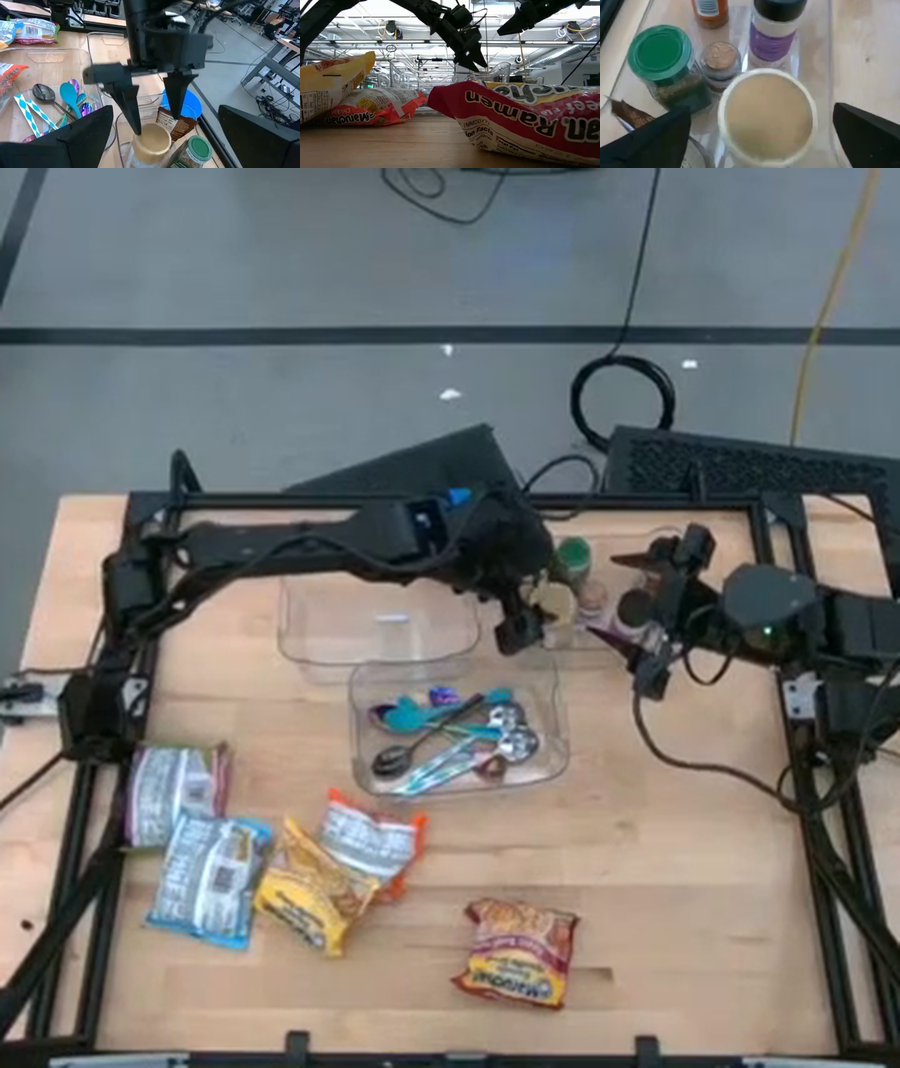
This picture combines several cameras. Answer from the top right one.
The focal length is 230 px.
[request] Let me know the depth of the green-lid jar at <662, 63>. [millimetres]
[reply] About 139 mm
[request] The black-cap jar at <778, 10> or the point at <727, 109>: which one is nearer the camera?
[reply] The point at <727, 109>
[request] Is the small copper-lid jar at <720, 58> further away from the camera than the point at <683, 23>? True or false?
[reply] False
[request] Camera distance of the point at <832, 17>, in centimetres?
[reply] About 29.1 cm
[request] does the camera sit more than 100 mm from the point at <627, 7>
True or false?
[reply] True
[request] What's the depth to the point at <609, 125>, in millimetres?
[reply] About 230 mm
